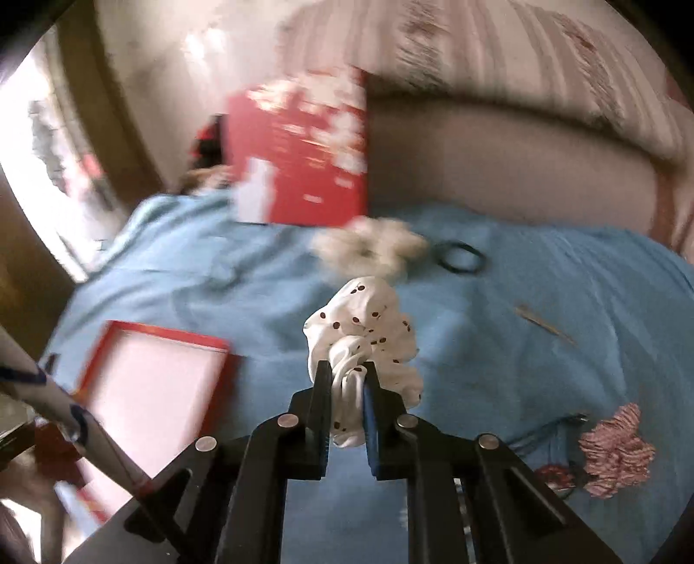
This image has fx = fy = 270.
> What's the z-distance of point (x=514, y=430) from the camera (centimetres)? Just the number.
16.2
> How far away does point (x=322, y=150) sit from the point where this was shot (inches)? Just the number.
12.5
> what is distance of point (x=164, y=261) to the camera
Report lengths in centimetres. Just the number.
42.4
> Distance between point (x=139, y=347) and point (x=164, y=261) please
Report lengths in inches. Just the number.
8.2
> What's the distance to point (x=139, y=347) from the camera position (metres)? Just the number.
0.282
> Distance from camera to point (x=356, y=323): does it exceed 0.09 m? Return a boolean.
True
